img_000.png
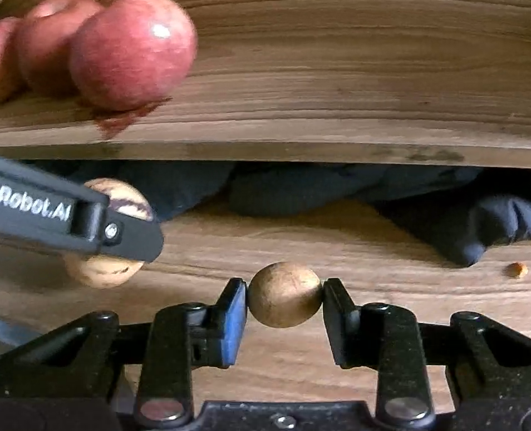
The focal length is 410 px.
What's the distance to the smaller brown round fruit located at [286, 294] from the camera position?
0.135 m

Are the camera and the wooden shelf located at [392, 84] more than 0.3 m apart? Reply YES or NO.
NO

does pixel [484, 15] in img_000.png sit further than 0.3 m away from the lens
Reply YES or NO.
NO

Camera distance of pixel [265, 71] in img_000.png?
0.211 m

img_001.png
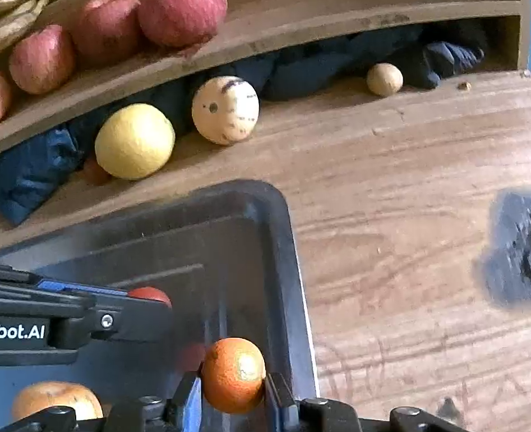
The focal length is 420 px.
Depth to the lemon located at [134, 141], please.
0.285 m

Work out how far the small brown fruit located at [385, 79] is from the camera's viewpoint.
0.305 m

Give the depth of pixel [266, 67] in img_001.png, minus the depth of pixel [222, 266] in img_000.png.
0.104 m

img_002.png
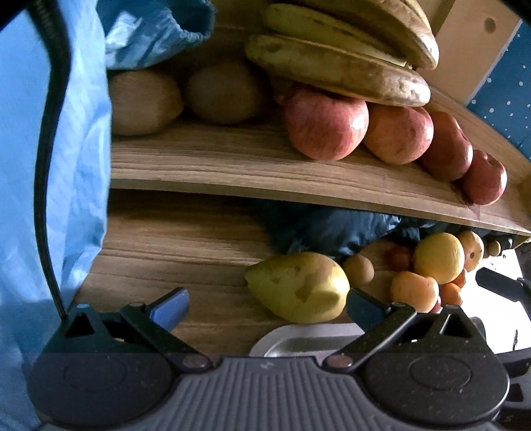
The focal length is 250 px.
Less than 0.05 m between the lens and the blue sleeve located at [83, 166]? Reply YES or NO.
NO

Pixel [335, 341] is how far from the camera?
0.160 m

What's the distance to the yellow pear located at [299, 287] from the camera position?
0.150 m

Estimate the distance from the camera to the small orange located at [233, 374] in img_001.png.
0.133 m

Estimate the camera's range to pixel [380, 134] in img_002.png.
0.172 m

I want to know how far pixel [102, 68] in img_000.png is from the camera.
0.178 m

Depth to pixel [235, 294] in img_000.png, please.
0.124 m

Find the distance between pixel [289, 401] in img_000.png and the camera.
0.165 m

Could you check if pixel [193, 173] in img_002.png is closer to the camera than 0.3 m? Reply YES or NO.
YES

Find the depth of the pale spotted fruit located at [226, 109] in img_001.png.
0.292 m

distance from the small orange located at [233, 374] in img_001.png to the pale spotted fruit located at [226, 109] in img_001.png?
0.205 m

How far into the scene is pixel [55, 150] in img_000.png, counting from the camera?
0.210 m

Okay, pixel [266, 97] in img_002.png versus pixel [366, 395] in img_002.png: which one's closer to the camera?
Pixel [366, 395] in img_002.png

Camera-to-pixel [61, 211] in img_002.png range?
0.097 m

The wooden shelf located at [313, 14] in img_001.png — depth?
0.298 m

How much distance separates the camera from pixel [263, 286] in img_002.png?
0.159 m

